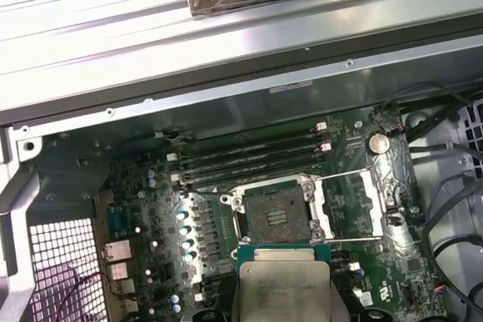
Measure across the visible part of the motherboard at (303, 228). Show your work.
Real size: about 30.0 cm
Edge pixels: (108, 255), (422, 213)
Size in the image = sqrt((422 - 108)^2 + (255 - 213)^2) = 317 px
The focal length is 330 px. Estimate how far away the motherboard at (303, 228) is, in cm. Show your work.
Depth = focal length * real size / size in the image = 330 * 30.0 / 317 = 31.2 cm
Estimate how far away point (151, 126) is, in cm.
26.4
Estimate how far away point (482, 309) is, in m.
0.30
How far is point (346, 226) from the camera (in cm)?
32.4
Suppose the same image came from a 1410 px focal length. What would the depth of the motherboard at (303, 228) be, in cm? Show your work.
Depth = focal length * real size / size in the image = 1410 * 30.0 / 317 = 133.4 cm
